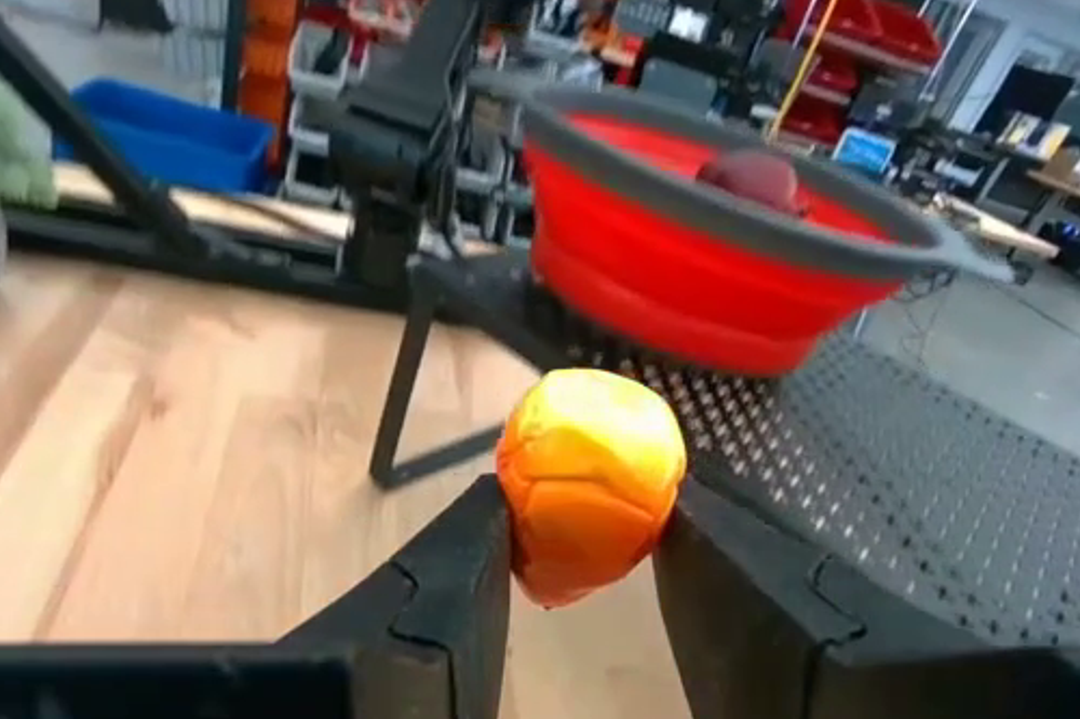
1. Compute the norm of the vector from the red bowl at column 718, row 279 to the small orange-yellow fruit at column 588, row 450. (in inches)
7.2 inches
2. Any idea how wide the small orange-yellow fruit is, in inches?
1.0 inches
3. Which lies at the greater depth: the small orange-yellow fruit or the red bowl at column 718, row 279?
the red bowl
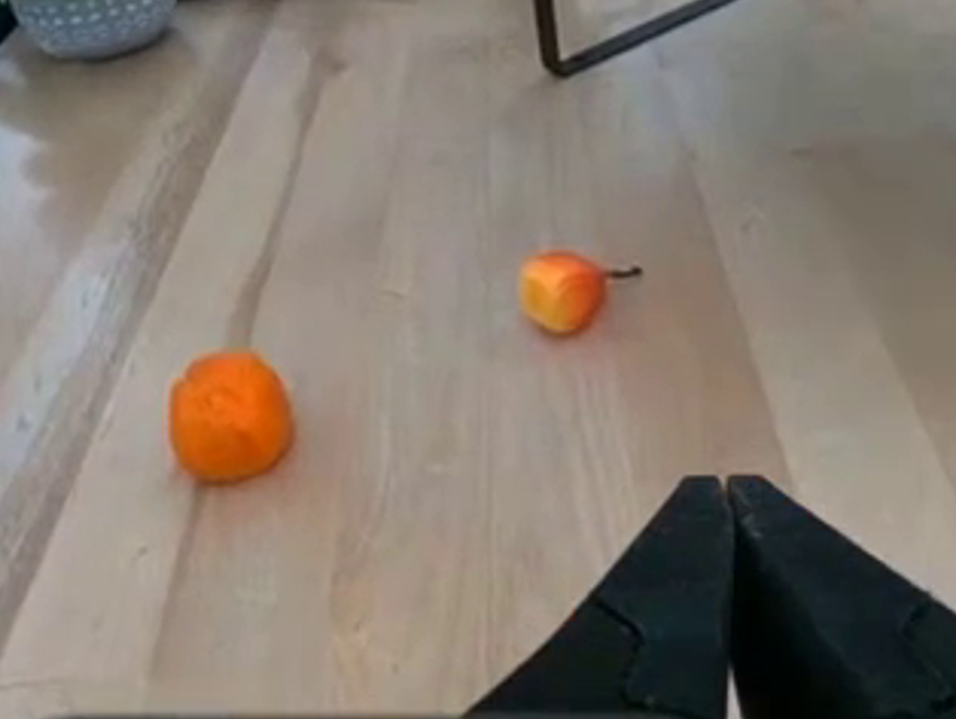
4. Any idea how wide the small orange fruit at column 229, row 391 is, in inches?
1.4 inches
